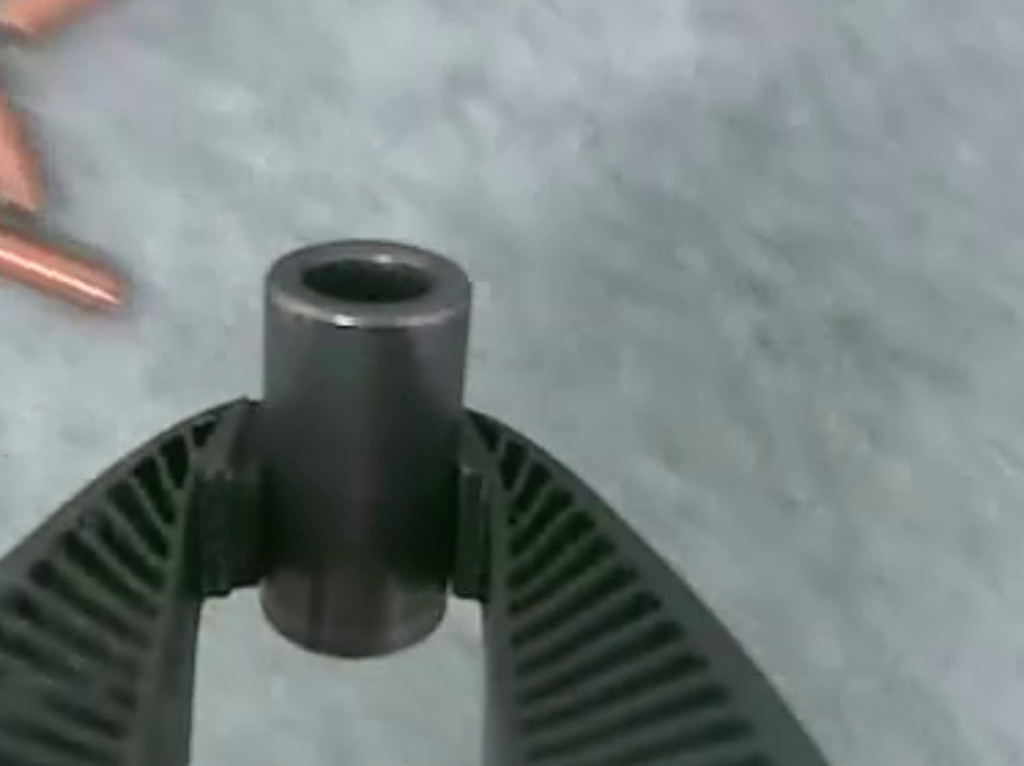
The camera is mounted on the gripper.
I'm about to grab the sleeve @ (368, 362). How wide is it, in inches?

0.8 inches.

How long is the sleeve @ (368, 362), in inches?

1.7 inches.

